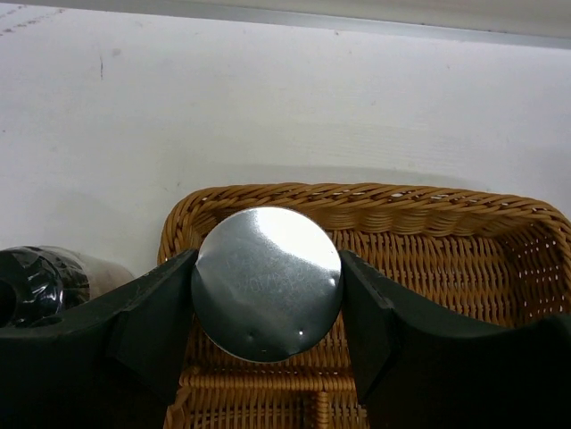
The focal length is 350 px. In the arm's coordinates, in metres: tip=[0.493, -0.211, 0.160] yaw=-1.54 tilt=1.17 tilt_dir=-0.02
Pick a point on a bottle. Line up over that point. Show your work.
Bottle: pixel (46, 281)
Spot straight below the gripper: (267, 258)
Gap right in the picture ~ -0.105 m
Gap up in the picture ~ -0.007 m
Picture right, in the arm's axes = (cos(yaw), sin(yaw)) = (cos(-1.54), sin(-1.54)) = (0.031, -1.000)
Picture up, in the arm's axes = (-sin(yaw), cos(yaw)) = (1.000, 0.031)
Move = gap right * picture right + gap up * picture up = -0.105 * (0.031, -1.000) + (-0.007) * (1.000, 0.031) = (-0.010, 0.105) m
New position = tip + move = (0.493, -0.211) + (-0.010, 0.105) = (0.483, -0.106) m
Length of the move = sqrt((-0.010)**2 + 0.105**2) = 0.105 m
Already lined up (within 0.02 m)? 0.105 >= 0.02, so no
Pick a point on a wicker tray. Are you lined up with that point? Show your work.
Wicker tray: pixel (488, 255)
Spot straight below the gripper: (267, 258)
Gap right in the picture ~ 0.193 m
Gap up in the picture ~ 0.026 m
Picture right, in the arm's axes = (cos(yaw), sin(yaw)) = (cos(-1.54), sin(-1.54)) = (0.031, -1.000)
Picture up, in the arm's axes = (-sin(yaw), cos(yaw)) = (1.000, 0.031)
Move = gap right * picture right + gap up * picture up = 0.193 * (0.031, -1.000) + 0.026 * (1.000, 0.031) = (0.032, -0.192) m
New position = tip + move = (0.493, -0.211) + (0.032, -0.192) = (0.525, -0.403) m
Length of the move = sqrt(0.032**2 + (-0.192)**2) = 0.195 m
Lined up (within 0.02 m)? 0.195 >= 0.02, so no
